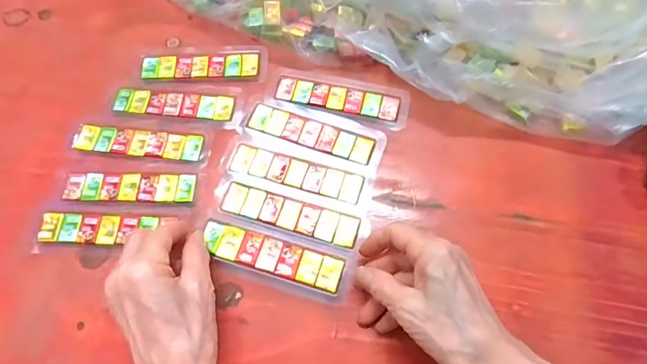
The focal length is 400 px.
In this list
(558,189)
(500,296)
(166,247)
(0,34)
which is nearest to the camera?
(166,247)

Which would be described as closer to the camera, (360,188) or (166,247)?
(166,247)

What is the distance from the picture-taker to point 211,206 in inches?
13.85

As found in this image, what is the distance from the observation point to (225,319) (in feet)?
1.07

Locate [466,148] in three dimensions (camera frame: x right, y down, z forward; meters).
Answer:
(0.132, -0.031, 0.369)

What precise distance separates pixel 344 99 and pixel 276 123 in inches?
2.77

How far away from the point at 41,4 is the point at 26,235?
289 millimetres

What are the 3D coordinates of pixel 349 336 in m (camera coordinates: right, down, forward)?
(0.021, 0.121, 0.314)

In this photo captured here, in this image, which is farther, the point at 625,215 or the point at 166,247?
the point at 625,215

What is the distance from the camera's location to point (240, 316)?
0.33 m

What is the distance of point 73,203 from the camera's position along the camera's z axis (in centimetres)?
35.8

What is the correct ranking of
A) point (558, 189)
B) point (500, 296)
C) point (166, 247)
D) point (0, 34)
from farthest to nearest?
1. point (0, 34)
2. point (558, 189)
3. point (500, 296)
4. point (166, 247)

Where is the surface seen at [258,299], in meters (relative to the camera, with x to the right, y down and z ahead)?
(-0.054, 0.096, 0.329)

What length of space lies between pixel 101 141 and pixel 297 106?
0.19 m

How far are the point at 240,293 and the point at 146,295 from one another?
97 mm

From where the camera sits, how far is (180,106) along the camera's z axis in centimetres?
39.4

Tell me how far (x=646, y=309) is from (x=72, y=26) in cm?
62.1

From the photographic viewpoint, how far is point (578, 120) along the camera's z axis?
34.8cm

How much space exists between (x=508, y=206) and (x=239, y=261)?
0.784 ft

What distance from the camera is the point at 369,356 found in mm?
308

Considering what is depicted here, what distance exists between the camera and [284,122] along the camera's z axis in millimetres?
381

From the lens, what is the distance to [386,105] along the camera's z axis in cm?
38.3

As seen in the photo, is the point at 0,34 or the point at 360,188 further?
the point at 0,34
